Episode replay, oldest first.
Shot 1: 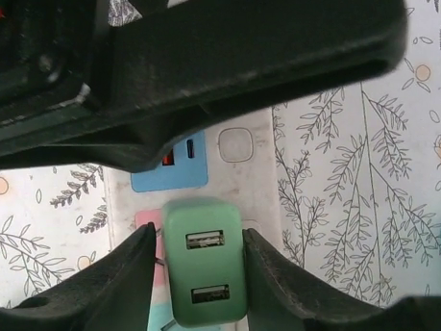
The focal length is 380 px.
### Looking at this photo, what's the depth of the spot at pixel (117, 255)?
About 10.6 cm from the camera.

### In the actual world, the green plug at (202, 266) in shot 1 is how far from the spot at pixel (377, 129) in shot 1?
Looks like 14.6 cm.

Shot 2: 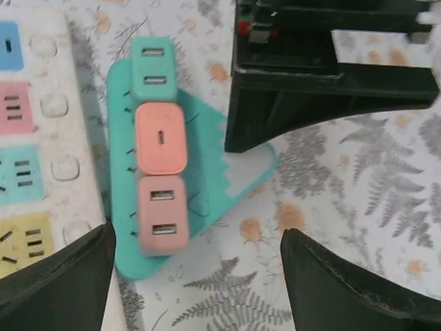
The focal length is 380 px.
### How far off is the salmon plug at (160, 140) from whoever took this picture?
21.0 cm.

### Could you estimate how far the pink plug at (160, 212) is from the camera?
Roughly 20.1 cm.

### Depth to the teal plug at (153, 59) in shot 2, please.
I'd say 22.3 cm.

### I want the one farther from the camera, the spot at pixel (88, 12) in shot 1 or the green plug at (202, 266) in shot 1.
The green plug at (202, 266) in shot 1 is the more distant one.

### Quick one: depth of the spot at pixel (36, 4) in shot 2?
Depth: 28.3 cm.

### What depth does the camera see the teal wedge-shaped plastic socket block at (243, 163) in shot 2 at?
Its depth is about 26.5 cm.

